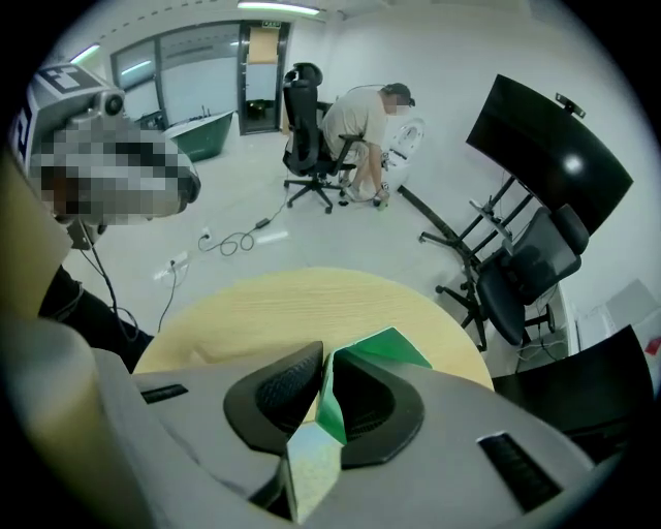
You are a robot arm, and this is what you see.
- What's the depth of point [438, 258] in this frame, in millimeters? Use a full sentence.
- The estimated depth of point [438, 258] from the camera is 2153 mm.
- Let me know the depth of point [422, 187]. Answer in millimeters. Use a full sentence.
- The distance from the camera to point [422, 187] is 2595 mm.
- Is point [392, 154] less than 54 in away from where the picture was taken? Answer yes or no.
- No
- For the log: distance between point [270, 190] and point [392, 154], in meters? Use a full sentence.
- Going straight from point [270, 190] to point [392, 154] covers 2.696 m.
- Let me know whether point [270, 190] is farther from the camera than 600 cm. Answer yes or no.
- No
